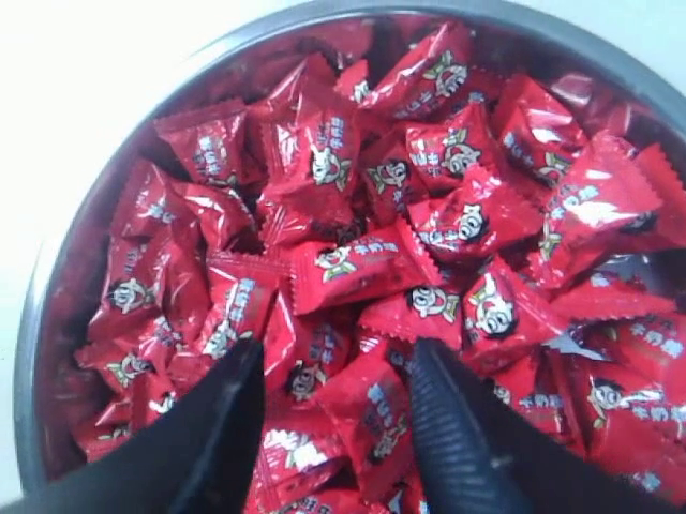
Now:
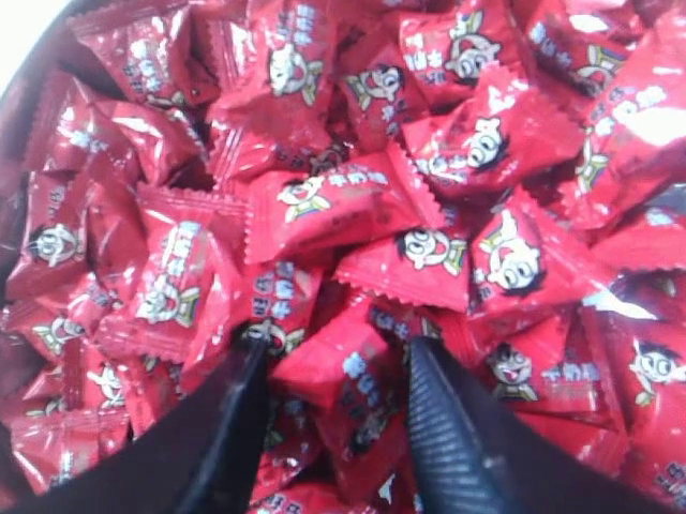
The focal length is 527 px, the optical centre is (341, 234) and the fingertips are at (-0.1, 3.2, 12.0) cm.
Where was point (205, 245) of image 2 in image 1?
[258, 297]
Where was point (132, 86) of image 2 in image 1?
[197, 170]
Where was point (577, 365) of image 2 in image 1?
[545, 396]
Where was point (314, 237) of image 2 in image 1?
[344, 293]
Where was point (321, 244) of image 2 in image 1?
[349, 299]
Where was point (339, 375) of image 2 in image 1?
[364, 400]
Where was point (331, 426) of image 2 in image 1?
[356, 441]
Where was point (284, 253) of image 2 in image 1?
[322, 306]
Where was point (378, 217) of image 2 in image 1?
[392, 278]
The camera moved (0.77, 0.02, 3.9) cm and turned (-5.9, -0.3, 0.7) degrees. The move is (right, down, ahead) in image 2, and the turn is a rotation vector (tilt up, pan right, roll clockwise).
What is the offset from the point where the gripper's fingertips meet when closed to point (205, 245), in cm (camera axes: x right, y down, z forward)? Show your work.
Match in image 1: (258, 297)
Lens distortion: small
With the camera's turn undone = (258, 297) rotated by (5.9, 0.3, -0.7) degrees = (262, 243)
Disparity in x = 262 - 205 = 57 px
Pixels from centre = 262 - 341 = -79 px
Depth = (focal length × move right - pixels from centre × move ahead) / disparity = (527 × 0.77 - (-79) × 3.9) / 57 = (405.79 - (-308.1)) / 57 = 713.89 / 57 = 12.5 cm
Right of the camera = (x - centre x) × depth / focal length = (205 - 341) × 12.5 / 527 = -3.2 cm
Down from the camera = (y - centre y) × depth / focal length = (245 - 234) × 12.5 / 527 = 0.3 cm
Offset = (right, down, depth) - fingertips = (-3.2, 0.3, 12.5) - (-0.1, 3.2, 12.0) = (-3.1, -2.9, 0.5) cm
Is that point where the fingertips would close? no
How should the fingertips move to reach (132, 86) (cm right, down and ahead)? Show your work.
Match in image 1: (197, 170)
Lens distortion: small
With the camera's turn undone = (197, 170) rotated by (5.9, 0.3, -0.7) degrees = (196, 116)
Disparity in x = 196 - 132 = 64 px
Pixels from centre = 196 - 341 = -145 px
Depth = (focal length × move right - pixels from centre × move ahead) / disparity = (527 × 0.77 - (-145) × 3.9) / 64 = (405.79 - (-565.5)) / 64 = 971.29 / 64 = 15.2 cm
Right of the camera = (x - centre x) × depth / focal length = (132 - 341) × 15.2 / 527 = -6.0 cm
Down from the camera = (y - centre y) × depth / focal length = (86 - 234) × 15.2 / 527 = -4.3 cm
Offset = (right, down, depth) - fingertips = (-6.0, -4.3, 15.2) - (-0.1, 3.2, 12.0) = (-5.9, -7.5, 3.2) cm
Is that point where the fingertips would close? no
